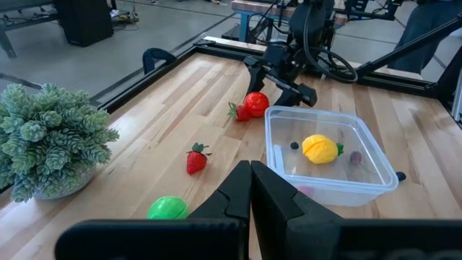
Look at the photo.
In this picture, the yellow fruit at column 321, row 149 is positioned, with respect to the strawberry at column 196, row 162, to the right.
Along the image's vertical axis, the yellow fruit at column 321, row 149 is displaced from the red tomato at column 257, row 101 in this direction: down.
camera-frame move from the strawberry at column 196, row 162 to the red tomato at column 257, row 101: 4.2 in right, 4.3 in up and 4.4 in forward
